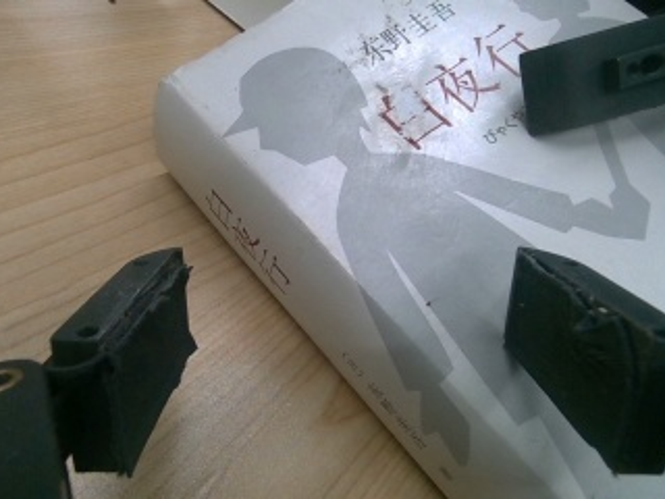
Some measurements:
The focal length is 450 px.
Query: What's the z-distance of the surface at x=360, y=337 from the camera?
Result: 4.5 inches
Query: The surface at x=400, y=248 and the surface at x=109, y=437: distance?
Result: 3.1 inches
Query: How far back from the lens is the cover at x=439, y=208?
Result: 4.9 inches
